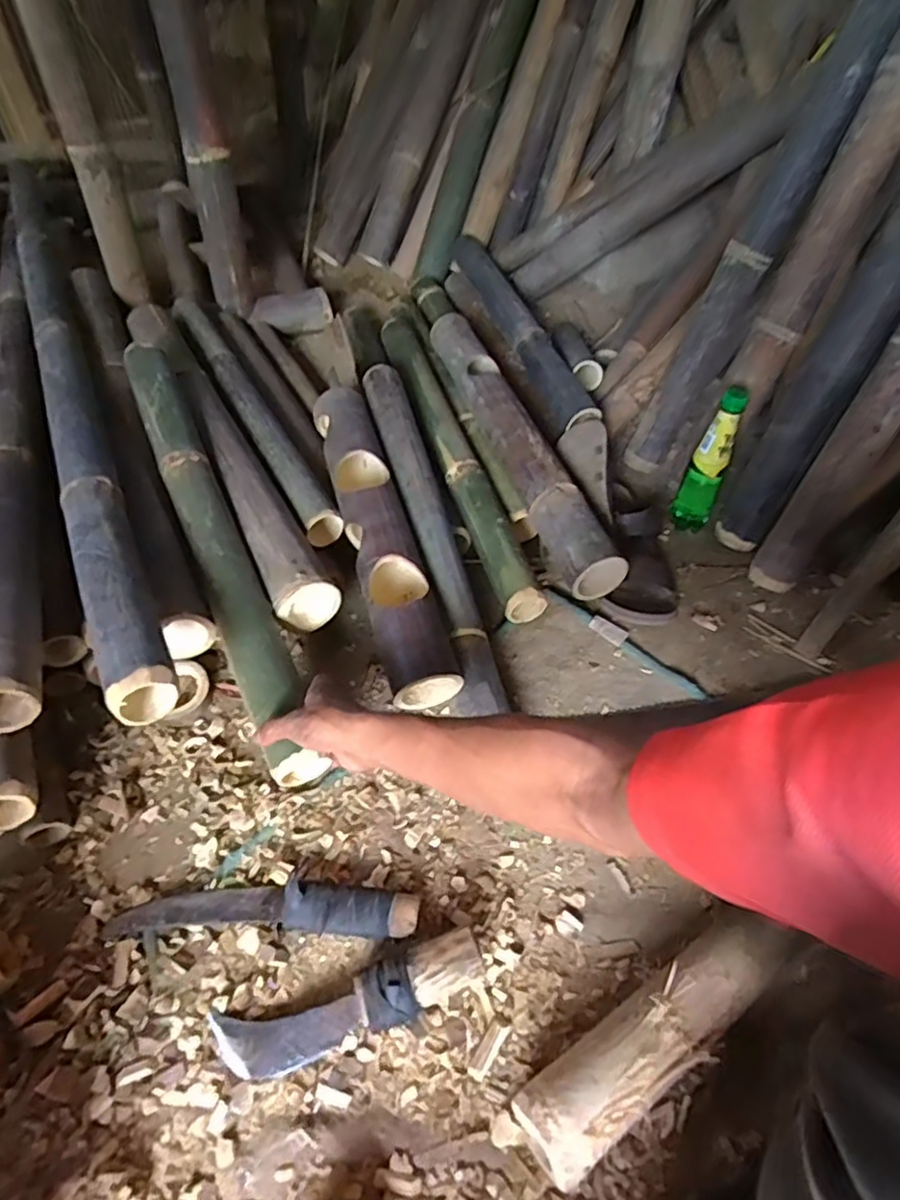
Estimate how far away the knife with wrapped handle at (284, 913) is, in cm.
63.0
